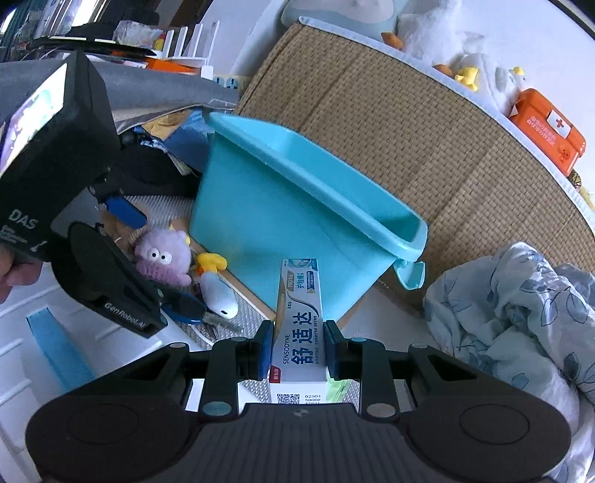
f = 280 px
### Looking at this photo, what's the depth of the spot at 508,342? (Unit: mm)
254 mm

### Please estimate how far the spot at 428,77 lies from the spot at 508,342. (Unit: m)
0.505 m

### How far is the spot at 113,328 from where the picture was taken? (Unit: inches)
7.0 in

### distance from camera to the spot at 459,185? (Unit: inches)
18.2 in

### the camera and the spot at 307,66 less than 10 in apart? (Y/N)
N

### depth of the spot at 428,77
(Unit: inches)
16.6 in

